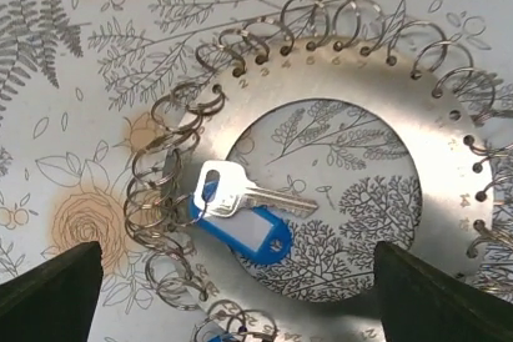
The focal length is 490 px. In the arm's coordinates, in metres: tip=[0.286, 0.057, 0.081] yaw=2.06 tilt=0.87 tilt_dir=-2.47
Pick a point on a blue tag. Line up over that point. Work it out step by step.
Blue tag: pixel (255, 231)
Where the gripper would land: (271, 230)
Offset right in the picture ≈ -0.007 m
Offset up in the picture ≈ -0.001 m
Picture right, in the arm's axes = (cos(yaw), sin(yaw)) = (cos(2.06), sin(2.06)) = (-0.470, 0.883)
Picture up, in the arm's axes = (-sin(yaw), cos(yaw)) = (-0.883, -0.470)
Move = offset right · picture right + offset up · picture up = -0.007 · (-0.470, 0.883) + (-0.001) · (-0.883, -0.470) = (0.004, -0.006) m
Goal = tip + move = (0.286, 0.057) + (0.004, -0.006) = (0.290, 0.051) m
Length of the move = √(0.004² + (-0.006)²) = 0.007 m
Lined up before moving (within 0.02 m)? 0.007 < 0.02, so yes
